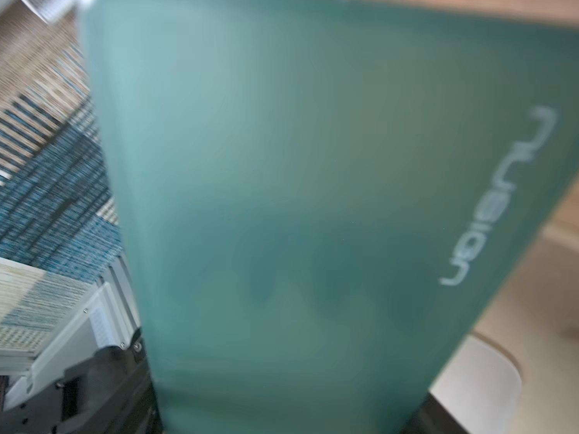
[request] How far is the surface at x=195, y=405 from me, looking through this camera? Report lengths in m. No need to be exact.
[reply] 0.07 m
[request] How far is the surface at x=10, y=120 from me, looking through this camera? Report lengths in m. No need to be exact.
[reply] 0.36 m
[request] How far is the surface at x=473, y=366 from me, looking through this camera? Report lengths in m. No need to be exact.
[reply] 0.30 m
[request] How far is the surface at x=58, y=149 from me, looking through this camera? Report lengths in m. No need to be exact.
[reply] 0.42 m
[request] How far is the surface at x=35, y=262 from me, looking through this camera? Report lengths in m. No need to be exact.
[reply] 0.47 m
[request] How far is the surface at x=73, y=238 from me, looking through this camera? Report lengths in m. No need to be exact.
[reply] 0.50 m
